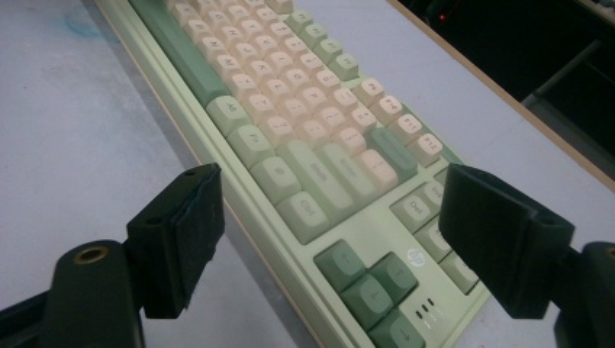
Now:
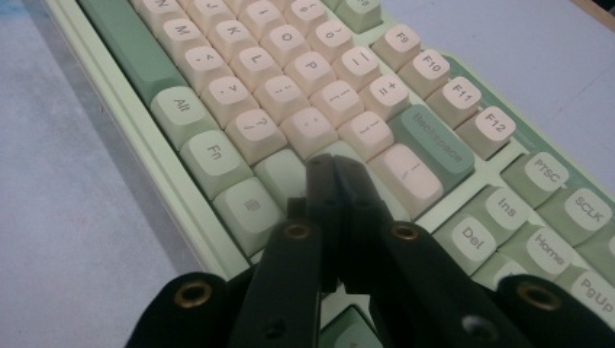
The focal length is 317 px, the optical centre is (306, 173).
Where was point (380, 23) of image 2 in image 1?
[357, 77]
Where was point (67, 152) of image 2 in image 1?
[136, 134]
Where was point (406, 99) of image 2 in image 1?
[375, 123]
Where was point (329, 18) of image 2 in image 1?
[325, 68]
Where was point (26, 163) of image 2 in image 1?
[108, 136]
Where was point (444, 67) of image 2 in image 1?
[399, 107]
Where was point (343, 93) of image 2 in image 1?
[334, 114]
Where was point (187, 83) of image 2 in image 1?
[232, 95]
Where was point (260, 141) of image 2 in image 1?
[282, 135]
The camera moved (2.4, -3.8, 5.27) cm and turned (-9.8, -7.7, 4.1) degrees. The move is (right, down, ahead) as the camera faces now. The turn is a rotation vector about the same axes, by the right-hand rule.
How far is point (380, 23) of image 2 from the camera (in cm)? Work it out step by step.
In image 1: (357, 77)
Lens distortion: small
With the camera's turn undone = (357, 77) rotated by (9.8, 7.7, -4.1) degrees = (398, 4)
Parallax in y = 4 - 23 = -19 px
Pixels from centre = 4 - 173 = -169 px
Depth = (focal length * move down - pixels from centre * move ahead) / parallax = (317 * (-3.8) - (-169) * 5.27) / (-19) = (-1204.6 - (-890.63)) / (-19) = -313.97 / (-19) = 16.5 cm
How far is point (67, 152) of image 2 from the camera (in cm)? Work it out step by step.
In image 1: (136, 134)
Lens distortion: small
With the camera's turn undone = (136, 134) rotated by (9.8, 7.7, -4.1) degrees = (179, 92)
Parallax in x = 179 - 67 = 112 px
Pixels from centre = 179 - 306 = -127 px
Depth = (focal length * move right - pixels from centre * move ahead) / parallax = (317 * 2.4 - (-127) * 5.27) / 112 = (760.8 - (-669.29)) / 112 = 1430.09 / 112 = 12.8 cm
